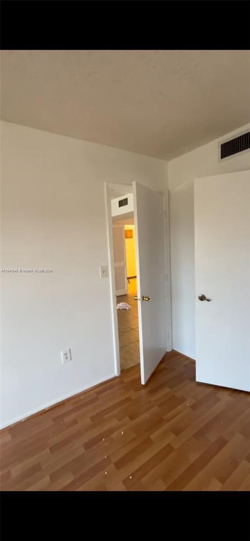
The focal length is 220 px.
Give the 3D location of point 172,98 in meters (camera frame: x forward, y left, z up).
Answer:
(1.40, -0.30, 1.10)

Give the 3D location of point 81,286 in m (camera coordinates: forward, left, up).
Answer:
(2.04, 0.40, -0.15)

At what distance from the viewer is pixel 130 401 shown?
1969mm

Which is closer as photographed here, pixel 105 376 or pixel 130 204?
pixel 105 376

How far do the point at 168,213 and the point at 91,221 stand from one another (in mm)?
1032

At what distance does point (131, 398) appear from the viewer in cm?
200

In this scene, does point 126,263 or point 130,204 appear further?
point 126,263

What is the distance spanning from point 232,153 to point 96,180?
4.05 feet

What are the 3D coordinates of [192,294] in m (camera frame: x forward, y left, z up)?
(2.45, -0.75, -0.27)

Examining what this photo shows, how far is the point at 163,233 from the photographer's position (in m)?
2.53

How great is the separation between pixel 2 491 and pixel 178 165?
3050 mm

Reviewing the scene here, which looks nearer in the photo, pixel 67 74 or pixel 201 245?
pixel 67 74

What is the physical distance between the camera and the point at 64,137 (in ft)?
6.02

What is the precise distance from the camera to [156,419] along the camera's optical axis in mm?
1742

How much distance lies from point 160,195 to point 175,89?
3.85ft

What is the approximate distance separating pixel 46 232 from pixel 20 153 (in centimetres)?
61

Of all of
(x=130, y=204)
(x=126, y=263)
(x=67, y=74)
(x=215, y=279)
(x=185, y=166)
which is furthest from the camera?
(x=126, y=263)

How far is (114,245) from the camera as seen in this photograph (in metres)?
5.61

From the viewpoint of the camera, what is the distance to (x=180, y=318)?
2.64 m

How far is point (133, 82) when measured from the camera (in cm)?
123

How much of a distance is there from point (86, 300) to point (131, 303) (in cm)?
313

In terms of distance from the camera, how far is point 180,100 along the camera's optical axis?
143 centimetres

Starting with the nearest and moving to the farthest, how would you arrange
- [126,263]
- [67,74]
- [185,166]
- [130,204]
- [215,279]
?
[67,74] < [215,279] < [185,166] < [130,204] < [126,263]
